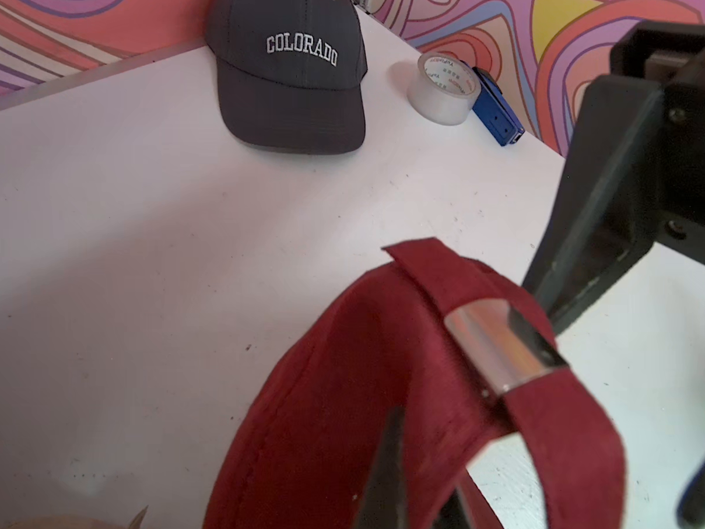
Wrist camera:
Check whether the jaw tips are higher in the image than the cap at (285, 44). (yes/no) No.
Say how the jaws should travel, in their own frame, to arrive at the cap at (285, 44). Left 5.1 inches, up 1.8 inches, forward 15.4 inches.
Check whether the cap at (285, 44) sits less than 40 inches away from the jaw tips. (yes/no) Yes.
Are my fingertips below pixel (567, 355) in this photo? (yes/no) Yes.
